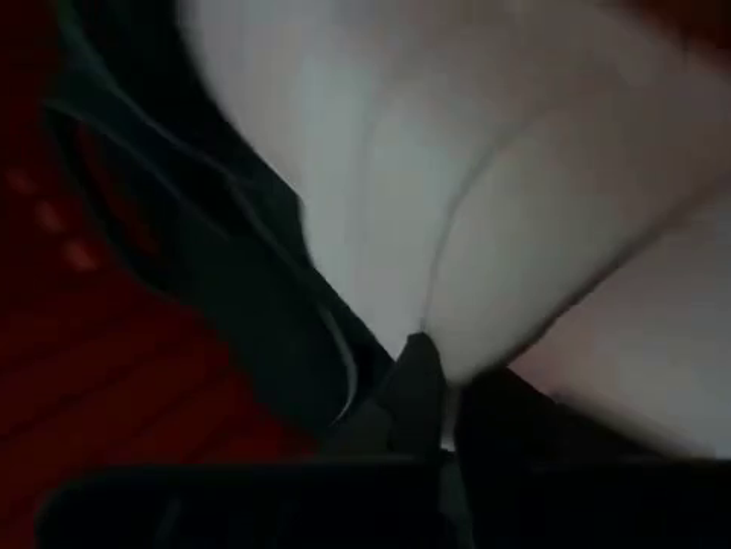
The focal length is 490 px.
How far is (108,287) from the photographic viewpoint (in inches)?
11.13

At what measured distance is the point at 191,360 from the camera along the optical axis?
0.285m

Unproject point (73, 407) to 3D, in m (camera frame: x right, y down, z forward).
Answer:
(-0.142, 0.065, 0.250)

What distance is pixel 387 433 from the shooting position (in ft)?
0.208

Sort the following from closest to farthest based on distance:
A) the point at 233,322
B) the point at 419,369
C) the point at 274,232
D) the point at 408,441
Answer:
the point at 408,441 → the point at 419,369 → the point at 274,232 → the point at 233,322

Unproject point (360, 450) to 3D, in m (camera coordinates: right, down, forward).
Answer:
(-0.001, 0.021, 0.059)

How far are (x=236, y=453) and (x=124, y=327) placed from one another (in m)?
0.092

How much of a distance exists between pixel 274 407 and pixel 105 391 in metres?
0.086

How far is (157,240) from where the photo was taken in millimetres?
270

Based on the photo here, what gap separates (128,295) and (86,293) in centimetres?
2.0

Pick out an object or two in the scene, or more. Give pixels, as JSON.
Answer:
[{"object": "pale pink slide", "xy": [521, 200]}]

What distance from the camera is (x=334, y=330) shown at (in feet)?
0.725

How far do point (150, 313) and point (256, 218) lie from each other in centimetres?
11.0

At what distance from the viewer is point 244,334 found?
0.263 meters

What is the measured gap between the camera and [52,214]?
285 mm

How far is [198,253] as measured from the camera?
0.253 m

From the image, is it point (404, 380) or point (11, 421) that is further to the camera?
point (11, 421)

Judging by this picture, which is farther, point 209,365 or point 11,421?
point 209,365
